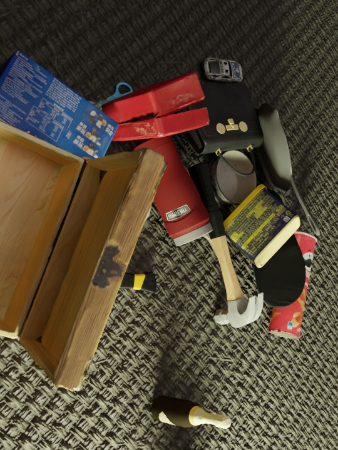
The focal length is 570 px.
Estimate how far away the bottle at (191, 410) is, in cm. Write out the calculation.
Edge pixels: (151, 407), (231, 422)
True size parallel to the image plane ≈ 14.1 cm
Apparent size = √((231 - 151)² + (422 - 407)²) = 81 px
Depth = focal length × true size / apparent size = 570 × 14.1 / 81 = 99.2 cm
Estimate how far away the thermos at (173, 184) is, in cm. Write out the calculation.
Edge pixels: (150, 139), (193, 240)
True size parallel to the image plane ≈ 20.9 cm
Apparent size = √((193 - 150)² + (240 - 139)²) = 110 px
Depth = focal length × true size / apparent size = 570 × 20.9 / 110 = 108.3 cm
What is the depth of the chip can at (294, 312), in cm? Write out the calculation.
Edge pixels: (303, 231), (282, 337)
True size parallel to the image plane ≈ 23.9 cm
Apparent size = √((303 - 282)² + (337 - 231)²) = 108 px
Depth = focal length × true size / apparent size = 570 × 23.9 / 108 = 126.1 cm
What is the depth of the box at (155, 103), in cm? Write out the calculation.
Edge pixels: (112, 139), (207, 109)
True size parallel to the image plane ≈ 17.8 cm
Apparent size = √((207 - 112)² + (139 - 109)²) = 100 px
Depth = focal length × true size / apparent size = 570 × 17.8 / 100 = 101.5 cm
